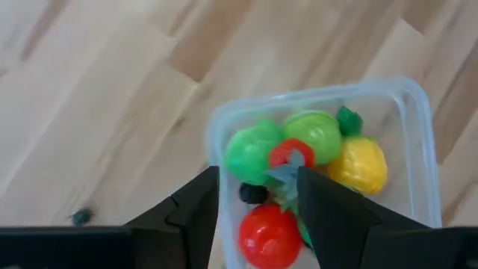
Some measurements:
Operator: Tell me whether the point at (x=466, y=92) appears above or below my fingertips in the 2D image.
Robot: Above
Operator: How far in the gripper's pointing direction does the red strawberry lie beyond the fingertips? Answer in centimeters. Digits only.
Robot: 6.4
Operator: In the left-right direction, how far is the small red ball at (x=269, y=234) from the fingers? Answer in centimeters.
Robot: right 1.3
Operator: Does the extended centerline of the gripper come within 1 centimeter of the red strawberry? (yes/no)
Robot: No
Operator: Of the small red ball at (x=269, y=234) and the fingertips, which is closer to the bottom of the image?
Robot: The small red ball at (x=269, y=234)
